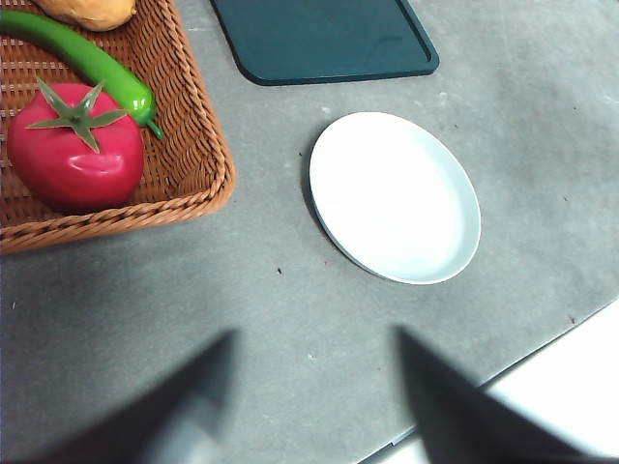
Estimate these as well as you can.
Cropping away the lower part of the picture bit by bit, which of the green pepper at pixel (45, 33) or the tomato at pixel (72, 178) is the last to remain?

the green pepper

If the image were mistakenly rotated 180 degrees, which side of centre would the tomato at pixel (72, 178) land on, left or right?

right

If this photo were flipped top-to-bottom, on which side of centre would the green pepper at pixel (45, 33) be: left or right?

left

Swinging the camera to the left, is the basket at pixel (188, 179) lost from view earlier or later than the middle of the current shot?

later

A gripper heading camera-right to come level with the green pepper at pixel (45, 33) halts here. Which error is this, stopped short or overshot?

overshot

